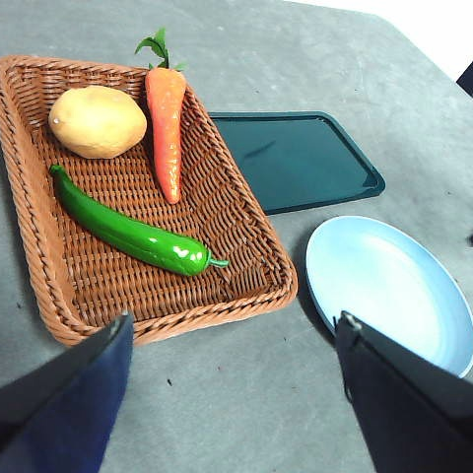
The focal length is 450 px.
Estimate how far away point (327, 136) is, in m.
0.640
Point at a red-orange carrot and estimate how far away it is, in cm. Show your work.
Location: (166, 84)
Edges: (155, 35), (180, 185)
Size in pixels = sqrt((180 - 155)^2 + (185 - 35)^2) = 152 px
Actual size ≈ 15.6 cm
Distance from the camera = focal length * actual size / size in pixels = 450 * 15.6 / 152 = 46.2 cm
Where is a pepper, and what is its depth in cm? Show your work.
Location: (176, 253)
Edges: (54, 188), (203, 269)
Size in pixels = sqrt((203 - 54)^2 + (269 - 188)^2) = 170 px
Actual size ≈ 14.3 cm
Distance from the camera = focal length * actual size / size in pixels = 450 * 14.3 / 170 = 37.9 cm
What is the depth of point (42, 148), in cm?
41.5
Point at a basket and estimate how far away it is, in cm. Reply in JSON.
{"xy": [87, 283], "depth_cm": 34.5}
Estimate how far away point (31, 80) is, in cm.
40.8
